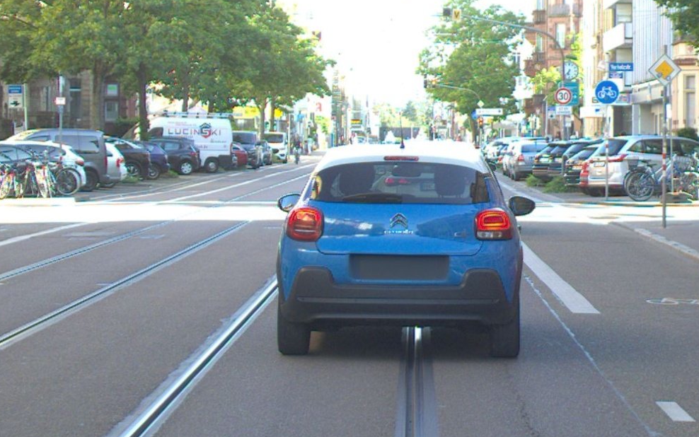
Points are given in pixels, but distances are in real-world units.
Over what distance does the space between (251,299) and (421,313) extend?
6.62 m

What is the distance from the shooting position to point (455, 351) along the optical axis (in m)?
17.3

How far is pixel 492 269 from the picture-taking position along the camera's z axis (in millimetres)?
16039

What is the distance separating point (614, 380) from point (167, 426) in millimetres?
3568

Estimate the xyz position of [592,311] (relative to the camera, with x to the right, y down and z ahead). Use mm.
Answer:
(2153, 818, 21451)

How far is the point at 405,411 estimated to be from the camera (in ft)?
44.6

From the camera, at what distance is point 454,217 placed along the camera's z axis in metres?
16.1

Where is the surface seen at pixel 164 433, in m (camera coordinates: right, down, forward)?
(-0.96, 1.11, 12.67)

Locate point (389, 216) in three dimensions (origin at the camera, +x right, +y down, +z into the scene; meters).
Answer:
(0.27, -0.01, 16.12)

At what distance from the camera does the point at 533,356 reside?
1650 cm

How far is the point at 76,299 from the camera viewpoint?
22.8 m

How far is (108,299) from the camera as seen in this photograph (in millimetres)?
22834

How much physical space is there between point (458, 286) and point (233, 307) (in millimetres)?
5881

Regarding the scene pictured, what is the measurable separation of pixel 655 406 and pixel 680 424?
910 millimetres

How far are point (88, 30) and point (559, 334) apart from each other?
58.1m

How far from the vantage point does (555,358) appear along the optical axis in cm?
1683

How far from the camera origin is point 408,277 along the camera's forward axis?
1596 centimetres
